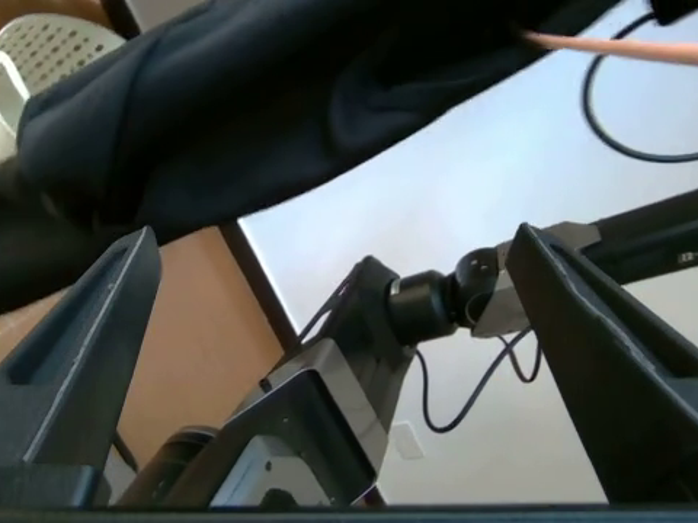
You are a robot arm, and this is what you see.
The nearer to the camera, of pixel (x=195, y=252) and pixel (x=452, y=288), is pixel (x=452, y=288).
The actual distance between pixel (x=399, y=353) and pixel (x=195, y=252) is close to 1.08 m.
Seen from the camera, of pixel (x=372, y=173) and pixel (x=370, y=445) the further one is pixel (x=372, y=173).
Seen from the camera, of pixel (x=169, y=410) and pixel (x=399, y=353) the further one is pixel (x=169, y=410).
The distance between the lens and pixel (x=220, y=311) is 1.52 m.
